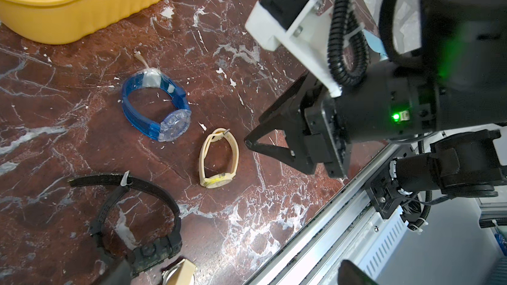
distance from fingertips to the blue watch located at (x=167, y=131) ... 15 centimeters.
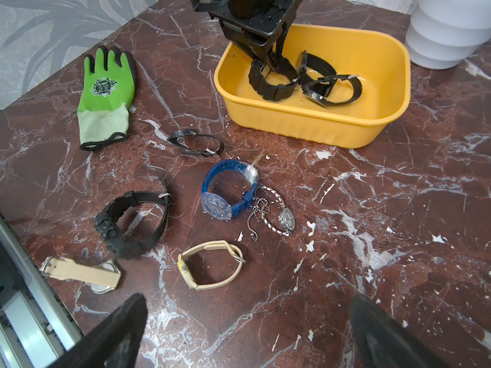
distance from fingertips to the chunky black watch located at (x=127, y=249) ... 19 centimeters.
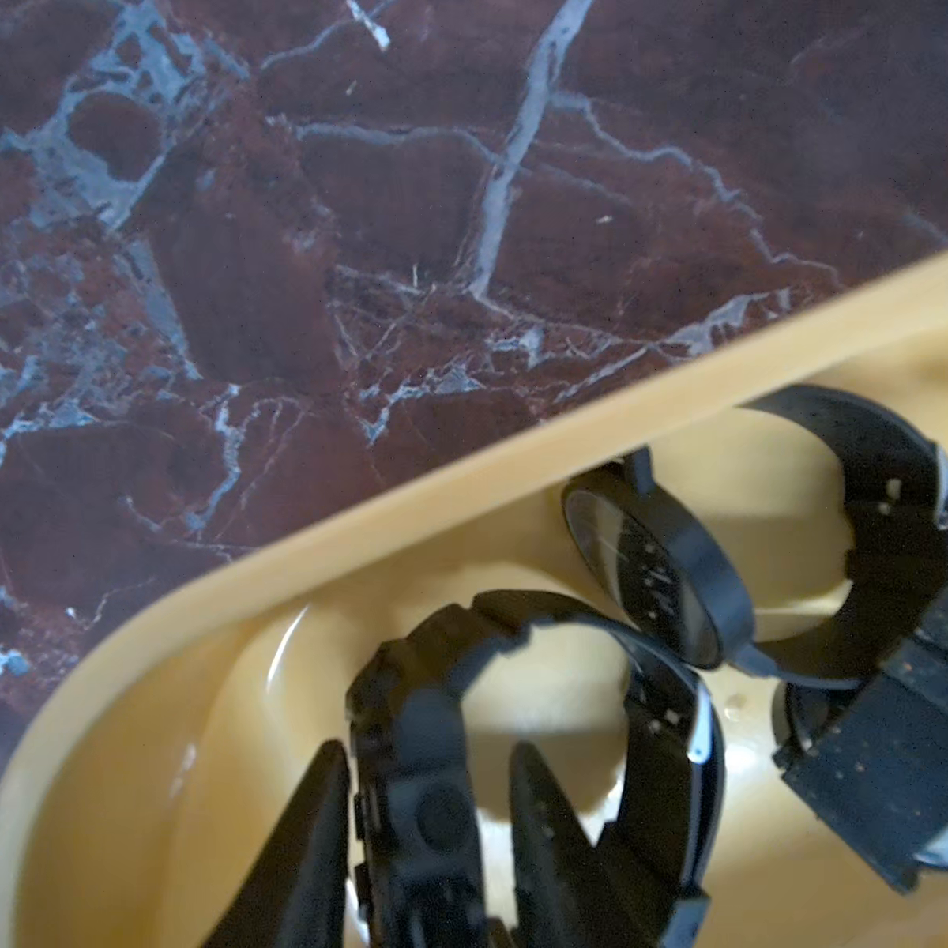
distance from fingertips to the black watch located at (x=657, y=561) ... 5 centimeters.
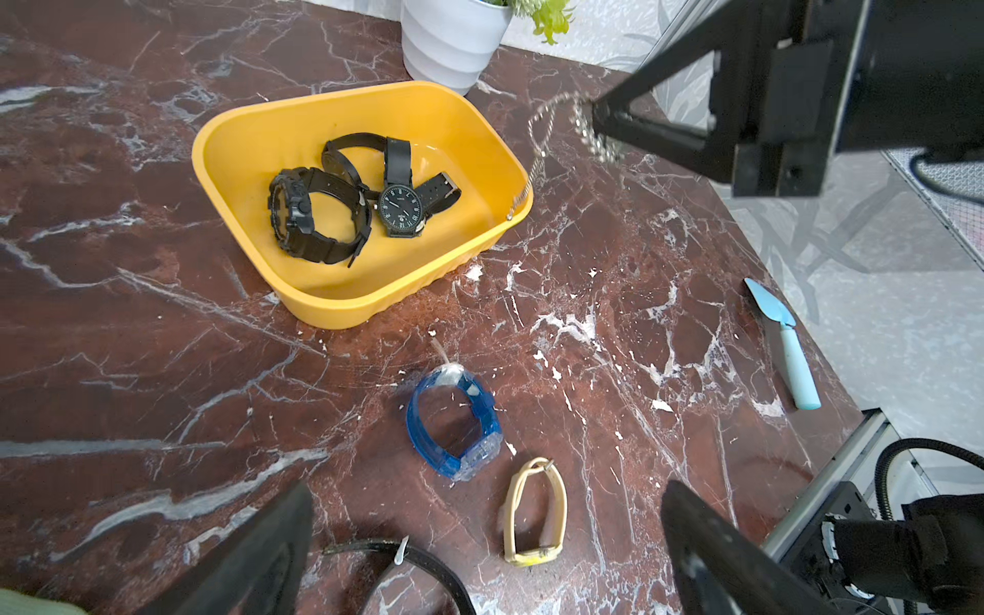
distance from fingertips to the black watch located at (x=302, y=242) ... 23 centimeters.
